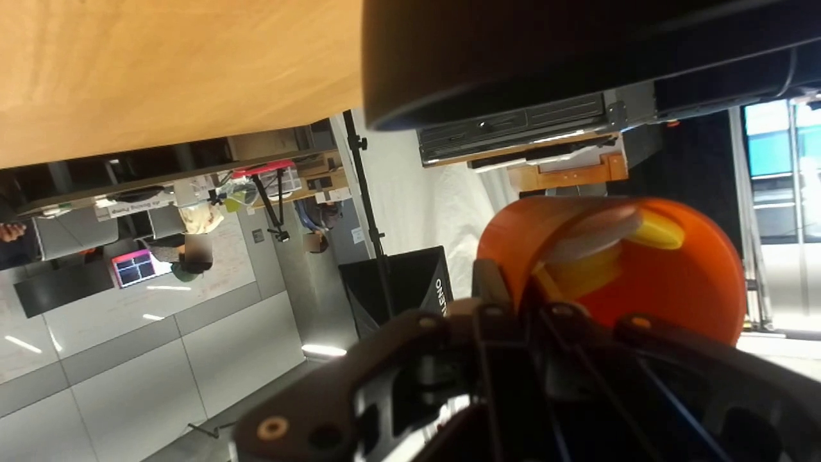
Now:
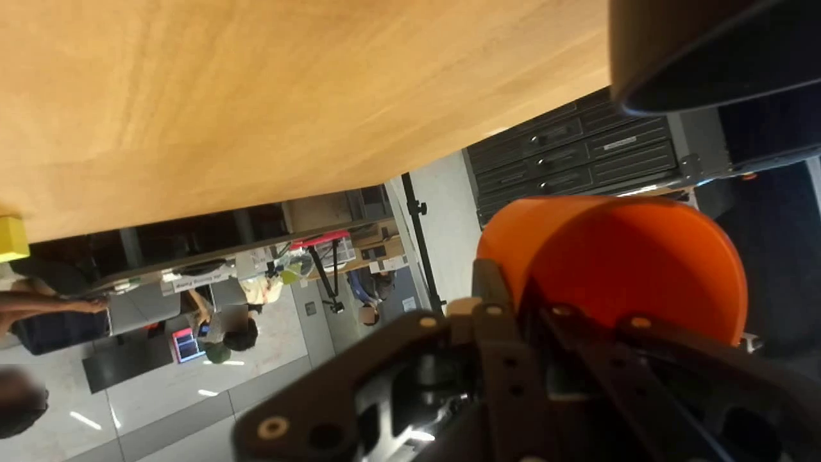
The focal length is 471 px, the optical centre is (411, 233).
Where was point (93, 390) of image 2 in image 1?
[29, 314]
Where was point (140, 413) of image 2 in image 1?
[82, 337]
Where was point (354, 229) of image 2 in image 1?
[299, 159]
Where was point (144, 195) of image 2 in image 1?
[62, 136]
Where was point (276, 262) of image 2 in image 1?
[218, 190]
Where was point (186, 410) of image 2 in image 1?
[131, 333]
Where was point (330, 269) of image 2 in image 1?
[274, 198]
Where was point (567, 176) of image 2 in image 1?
[504, 116]
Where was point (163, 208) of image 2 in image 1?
[85, 145]
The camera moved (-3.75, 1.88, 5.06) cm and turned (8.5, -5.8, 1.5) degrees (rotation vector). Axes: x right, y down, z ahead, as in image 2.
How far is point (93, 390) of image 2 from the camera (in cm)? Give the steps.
In image 1: (29, 314)
Lens distortion: small
Corrected for the turn = (29, 314) rotated by (-8.5, 5.8, -1.5) degrees = (93, 389)
Disparity in y = 389 - 390 = -1 px, too small to triangulate
Depth ≈ 420.2 cm
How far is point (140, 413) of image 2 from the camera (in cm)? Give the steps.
In image 1: (82, 337)
Lens distortion: small
Corrected for the turn = (82, 337) rotated by (-8.5, 5.8, -1.5) degrees = (139, 412)
Disparity in x = 139 - 140 = -1 px, too small to triangulate
Depth ≈ 439.5 cm
